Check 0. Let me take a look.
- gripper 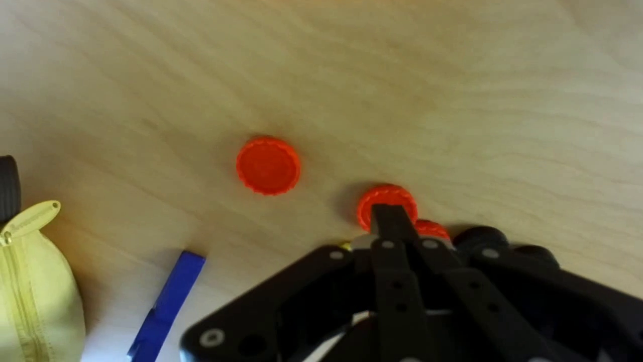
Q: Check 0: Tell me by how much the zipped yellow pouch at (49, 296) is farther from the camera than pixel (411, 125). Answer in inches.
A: 2.2 inches
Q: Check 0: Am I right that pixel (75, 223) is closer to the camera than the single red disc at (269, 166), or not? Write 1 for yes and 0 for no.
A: 0
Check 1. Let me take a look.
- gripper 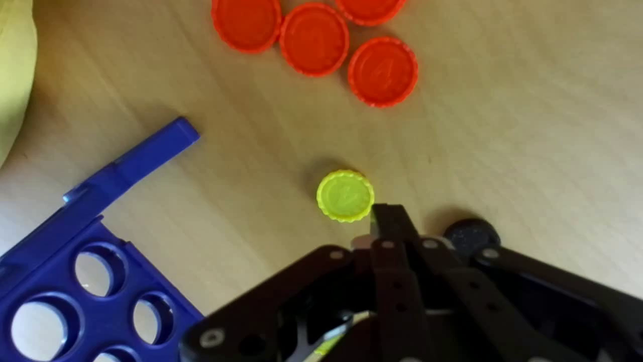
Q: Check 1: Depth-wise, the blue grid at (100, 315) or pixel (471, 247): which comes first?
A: The blue grid at (100, 315)
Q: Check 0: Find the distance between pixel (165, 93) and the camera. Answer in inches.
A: 6.7 inches
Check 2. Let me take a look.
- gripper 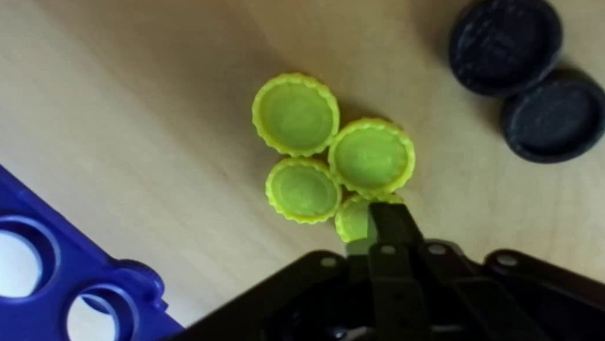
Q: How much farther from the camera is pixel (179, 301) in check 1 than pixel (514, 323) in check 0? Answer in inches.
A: 4.5 inches
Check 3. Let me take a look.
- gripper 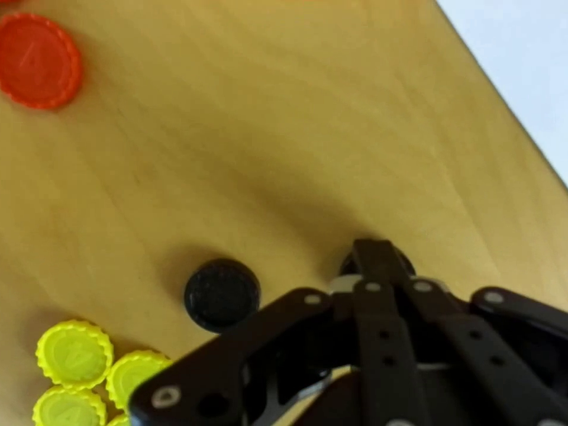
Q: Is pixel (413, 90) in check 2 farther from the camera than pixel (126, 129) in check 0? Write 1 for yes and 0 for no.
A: 0
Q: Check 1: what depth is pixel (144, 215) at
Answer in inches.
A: 9.3 inches
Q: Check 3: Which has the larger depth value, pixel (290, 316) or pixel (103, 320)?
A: Pixel (103, 320)
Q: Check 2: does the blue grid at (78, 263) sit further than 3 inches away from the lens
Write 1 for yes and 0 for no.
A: 1
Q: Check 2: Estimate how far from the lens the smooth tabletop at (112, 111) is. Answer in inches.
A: 6.9 inches
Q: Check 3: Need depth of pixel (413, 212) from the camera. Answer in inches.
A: 6.7 inches
